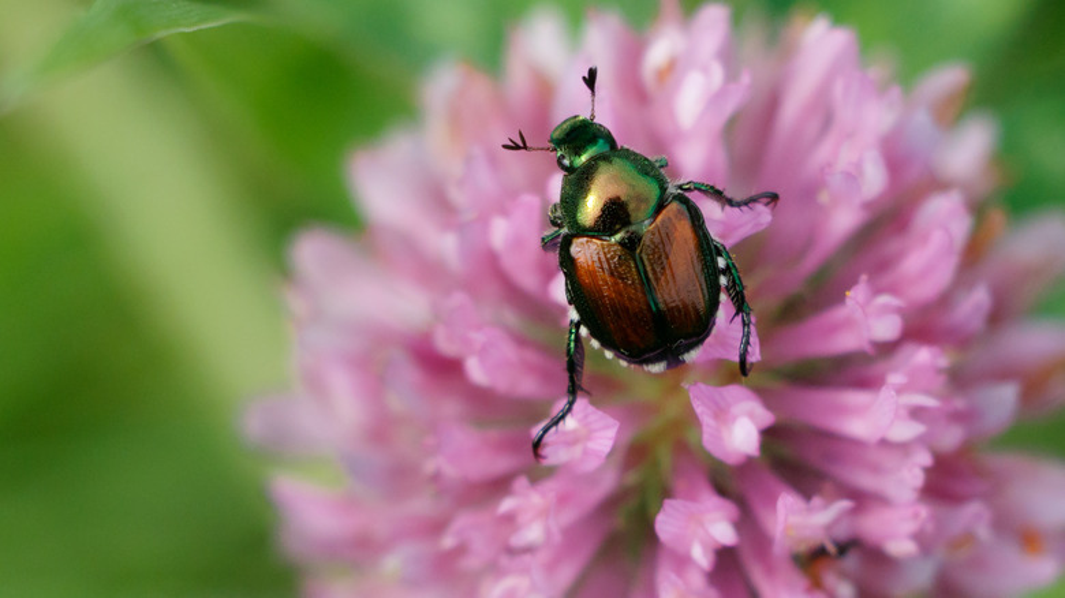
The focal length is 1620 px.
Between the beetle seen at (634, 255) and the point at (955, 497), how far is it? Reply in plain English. approx 0.018 meters
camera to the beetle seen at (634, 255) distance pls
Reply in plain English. Roughly 0.065 meters.
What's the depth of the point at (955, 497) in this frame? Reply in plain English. Somewhere near 0.070 meters.
